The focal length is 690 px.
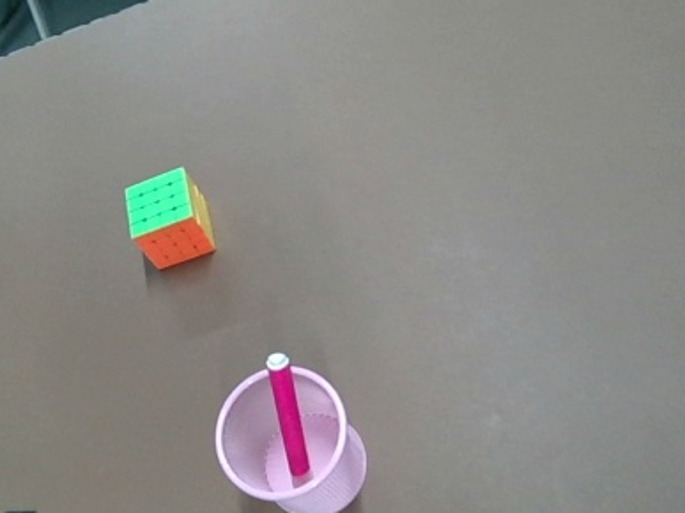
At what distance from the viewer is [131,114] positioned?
2.535 ft

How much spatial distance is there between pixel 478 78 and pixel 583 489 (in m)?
0.394

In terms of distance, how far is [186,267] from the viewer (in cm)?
65.1

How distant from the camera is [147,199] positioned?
2.047 ft

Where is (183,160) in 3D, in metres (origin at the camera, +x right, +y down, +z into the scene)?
(-0.168, -0.101, 0.719)

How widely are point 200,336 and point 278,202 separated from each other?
152 millimetres

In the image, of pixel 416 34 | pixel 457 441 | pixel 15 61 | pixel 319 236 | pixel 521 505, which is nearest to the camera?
pixel 521 505

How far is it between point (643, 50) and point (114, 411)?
0.583 m

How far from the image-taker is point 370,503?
506 mm

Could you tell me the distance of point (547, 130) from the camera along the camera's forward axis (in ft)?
2.105

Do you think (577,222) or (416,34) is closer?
(577,222)

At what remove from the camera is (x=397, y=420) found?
0.535 m

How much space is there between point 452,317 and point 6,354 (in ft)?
1.403

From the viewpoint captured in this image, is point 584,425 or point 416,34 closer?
point 584,425

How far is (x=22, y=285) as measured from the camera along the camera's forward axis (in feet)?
2.237

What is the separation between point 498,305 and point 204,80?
42.1 cm

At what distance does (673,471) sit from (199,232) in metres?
0.422

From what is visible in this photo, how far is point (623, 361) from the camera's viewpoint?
523 millimetres

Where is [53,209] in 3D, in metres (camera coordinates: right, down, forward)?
(-0.313, -0.051, 0.725)

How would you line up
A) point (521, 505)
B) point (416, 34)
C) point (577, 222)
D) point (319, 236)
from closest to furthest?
point (521, 505), point (577, 222), point (319, 236), point (416, 34)

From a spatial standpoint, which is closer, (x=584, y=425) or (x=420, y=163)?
(x=584, y=425)

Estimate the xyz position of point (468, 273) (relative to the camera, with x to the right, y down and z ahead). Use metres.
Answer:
(0.104, 0.015, 0.586)

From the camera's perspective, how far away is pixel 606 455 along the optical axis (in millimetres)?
492
